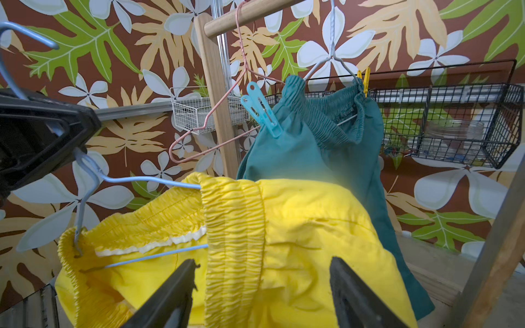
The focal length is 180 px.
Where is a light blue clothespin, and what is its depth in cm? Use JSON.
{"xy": [254, 101], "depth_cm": 18.0}
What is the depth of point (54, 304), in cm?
46.2
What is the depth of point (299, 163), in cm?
17.7
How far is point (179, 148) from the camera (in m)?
0.74
